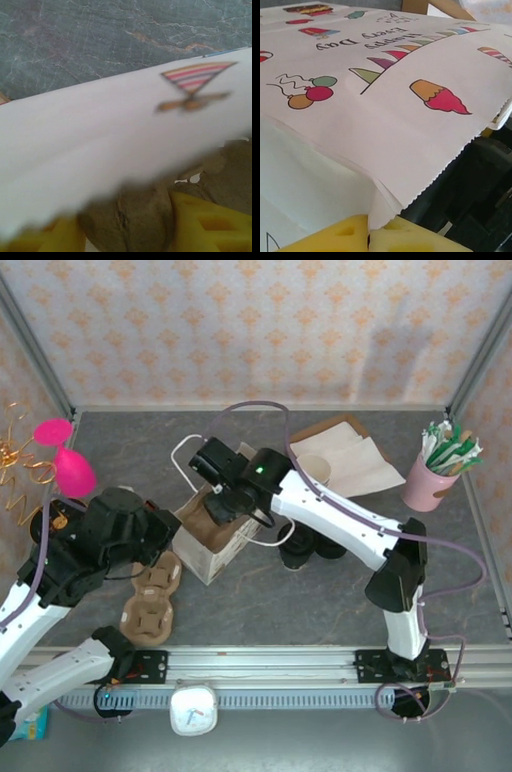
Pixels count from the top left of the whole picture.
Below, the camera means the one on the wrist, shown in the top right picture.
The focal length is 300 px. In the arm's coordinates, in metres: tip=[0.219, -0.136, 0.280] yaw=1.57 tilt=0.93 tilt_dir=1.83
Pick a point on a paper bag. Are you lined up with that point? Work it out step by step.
Paper bag: pixel (283, 139)
Going straight down, the gripper lands at: (308, 196)
Offset right in the picture ≈ -0.003 m
Offset up in the picture ≈ 0.022 m
Picture right, in the arm's axes = (cos(yaw), sin(yaw)) = (cos(1.57), sin(1.57)) = (0.001, 1.000)
Picture up, in the arm's axes = (-sin(yaw), cos(yaw)) = (-1.000, 0.001)
Move = offset right × picture right + offset up × picture up = -0.003 × (0.001, 1.000) + 0.022 × (-1.000, 0.001) = (-0.022, -0.003) m
New position = tip + move = (0.219, -0.136) + (-0.022, -0.003) = (0.197, -0.139) m
Length of the move = √((-0.022)² + (-0.003)²) = 0.022 m
Lined up (within 0.02 m)? 0.022 ≥ 0.02, so no
